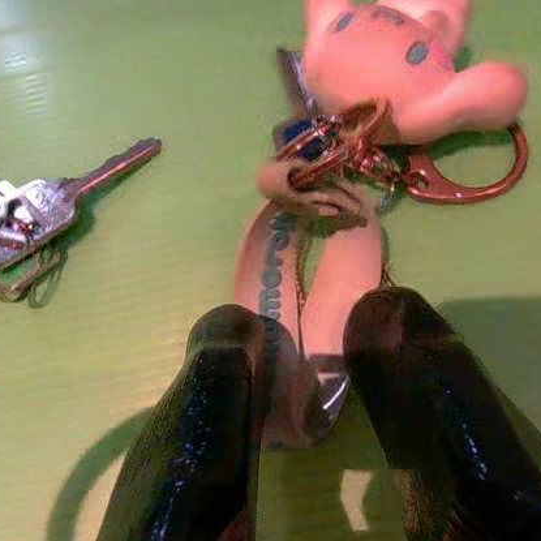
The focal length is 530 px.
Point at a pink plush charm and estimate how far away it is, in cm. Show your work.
Pixel: (390, 48)
Opposite edges: (303, 67), (515, 67)
Apparent size = 515 − 303 = 212 px
Actual size ≈ 4.8 cm
Distance = focal length × actual size / apparent size = 530 × 4.8 / 212 = 12.0 cm
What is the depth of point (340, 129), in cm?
11.8
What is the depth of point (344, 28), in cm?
12.0
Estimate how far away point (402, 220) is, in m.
0.13
